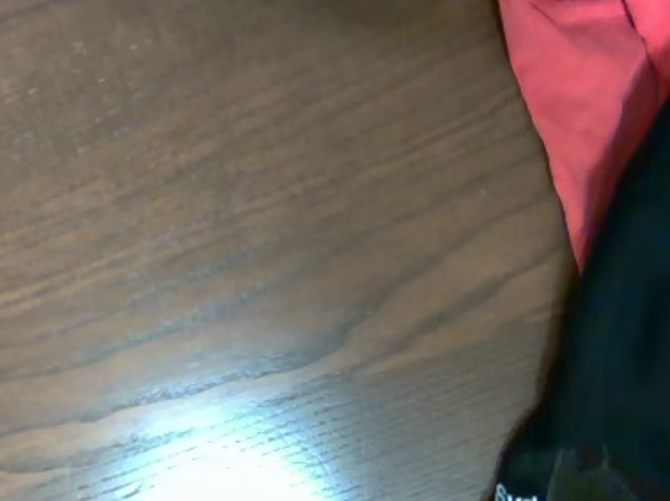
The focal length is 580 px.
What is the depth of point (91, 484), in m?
0.268
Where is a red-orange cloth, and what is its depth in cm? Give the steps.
Position in the image: (608, 30)
Edges: (502, 20), (656, 112)
Size in pixels = sqrt((656 - 502)**2 + (112 - 20)**2) = 179 px
Physical size ~ 7.2 cm
Depth = focal length * physical size / size in pixels = 580 * 7.2 / 179 = 23.3 cm
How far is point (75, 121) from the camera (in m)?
0.244
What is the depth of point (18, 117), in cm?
24.4
